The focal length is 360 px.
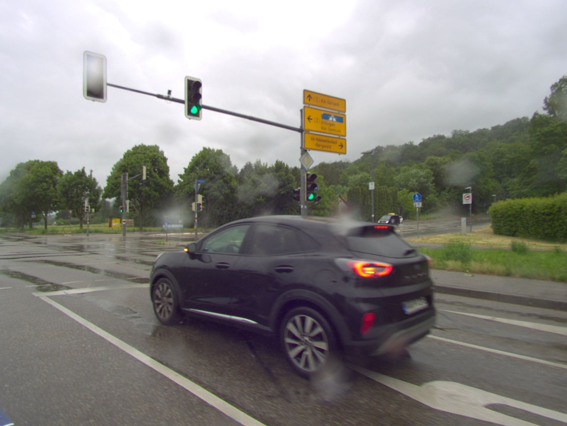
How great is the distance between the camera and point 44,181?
54.1 meters

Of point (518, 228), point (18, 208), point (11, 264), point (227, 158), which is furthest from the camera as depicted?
point (18, 208)

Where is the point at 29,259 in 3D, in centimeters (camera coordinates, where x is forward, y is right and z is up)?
(1426, -1039, -185)

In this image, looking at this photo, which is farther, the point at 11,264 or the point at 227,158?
the point at 227,158

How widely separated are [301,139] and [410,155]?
12483 millimetres

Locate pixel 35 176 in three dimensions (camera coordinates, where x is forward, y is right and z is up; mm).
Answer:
(53742, -38099, 5396)

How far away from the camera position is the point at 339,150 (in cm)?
1595

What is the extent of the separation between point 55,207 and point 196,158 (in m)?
34.2

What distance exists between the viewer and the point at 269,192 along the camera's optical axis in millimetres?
53427

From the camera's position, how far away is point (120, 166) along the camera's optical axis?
158 ft

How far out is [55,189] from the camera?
181 ft

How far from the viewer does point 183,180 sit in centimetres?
4983

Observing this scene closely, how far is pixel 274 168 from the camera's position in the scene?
183 feet

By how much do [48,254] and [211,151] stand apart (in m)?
34.8

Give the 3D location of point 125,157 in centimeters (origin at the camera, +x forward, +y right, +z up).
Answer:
(4916, -2185, 748)

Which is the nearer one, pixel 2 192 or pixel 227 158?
pixel 227 158

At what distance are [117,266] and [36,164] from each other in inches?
2566

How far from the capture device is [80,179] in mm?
51186

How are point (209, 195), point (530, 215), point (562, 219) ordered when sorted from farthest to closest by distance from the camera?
point (209, 195) > point (530, 215) > point (562, 219)

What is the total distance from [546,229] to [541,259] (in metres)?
16.2

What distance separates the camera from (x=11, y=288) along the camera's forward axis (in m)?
7.86

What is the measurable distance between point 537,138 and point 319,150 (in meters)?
80.0

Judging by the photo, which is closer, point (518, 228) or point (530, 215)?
point (530, 215)
